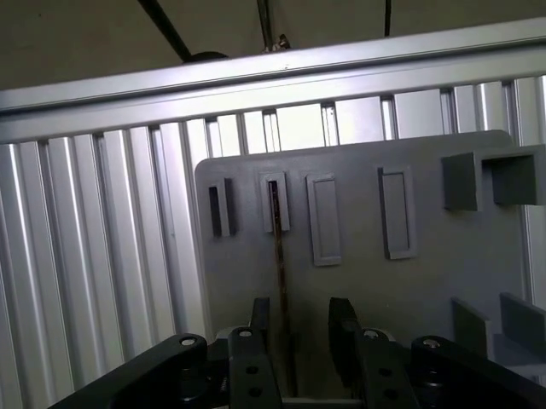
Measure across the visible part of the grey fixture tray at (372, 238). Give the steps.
Real size ≈ 21.1 cm
Opposite edges: (204, 284), (523, 252)
Size in pixels = √((523 - 204)² + (284 - 252)²) = 321 px
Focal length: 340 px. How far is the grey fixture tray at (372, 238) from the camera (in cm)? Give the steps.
Distance = focal length · real size / size in pixels = 340 · 21.1 / 321 = 22.3 cm
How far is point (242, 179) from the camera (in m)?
0.22
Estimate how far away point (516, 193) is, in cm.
19.7
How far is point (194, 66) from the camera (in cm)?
22.6
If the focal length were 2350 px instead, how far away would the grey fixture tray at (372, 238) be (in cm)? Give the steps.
Distance = focal length · real size / size in pixels = 2350 · 21.1 / 321 = 154.5 cm
